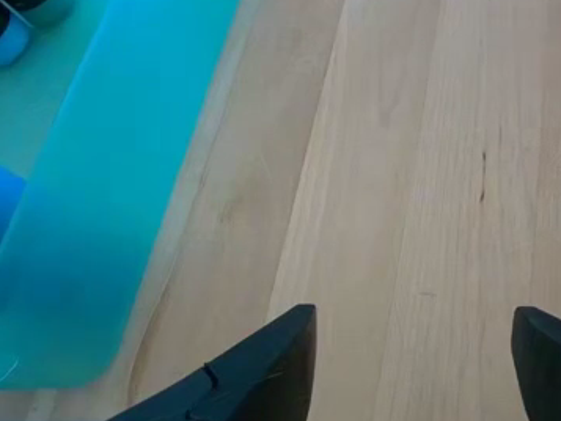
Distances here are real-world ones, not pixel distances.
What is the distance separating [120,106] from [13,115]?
138mm

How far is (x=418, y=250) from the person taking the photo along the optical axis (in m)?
0.179

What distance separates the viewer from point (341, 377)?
0.171m

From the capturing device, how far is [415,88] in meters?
0.209

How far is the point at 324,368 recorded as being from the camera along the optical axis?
0.175 m

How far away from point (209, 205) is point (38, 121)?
0.127m

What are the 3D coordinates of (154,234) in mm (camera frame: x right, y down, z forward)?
(-52, 11, 228)

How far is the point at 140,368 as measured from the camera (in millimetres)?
206

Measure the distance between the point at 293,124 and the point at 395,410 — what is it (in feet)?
0.417

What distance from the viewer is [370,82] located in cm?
22.0

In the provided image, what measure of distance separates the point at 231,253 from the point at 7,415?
0.113 m

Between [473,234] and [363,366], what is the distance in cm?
6.0

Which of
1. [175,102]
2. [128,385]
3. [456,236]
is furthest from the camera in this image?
[175,102]

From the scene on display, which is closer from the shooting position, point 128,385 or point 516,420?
point 516,420

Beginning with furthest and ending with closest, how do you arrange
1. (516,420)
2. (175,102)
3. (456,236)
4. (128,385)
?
1. (175,102)
2. (128,385)
3. (456,236)
4. (516,420)

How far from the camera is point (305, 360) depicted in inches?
3.59

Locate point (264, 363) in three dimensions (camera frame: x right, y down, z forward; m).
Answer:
(-0.002, 0.023, 0.076)

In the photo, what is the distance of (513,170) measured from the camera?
176 mm

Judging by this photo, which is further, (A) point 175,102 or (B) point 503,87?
(A) point 175,102

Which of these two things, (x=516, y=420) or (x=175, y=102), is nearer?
(x=516, y=420)

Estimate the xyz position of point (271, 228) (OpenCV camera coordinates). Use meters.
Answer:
(-0.003, 0.007, 0.209)

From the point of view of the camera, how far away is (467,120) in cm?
19.3

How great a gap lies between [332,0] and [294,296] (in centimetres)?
14.8
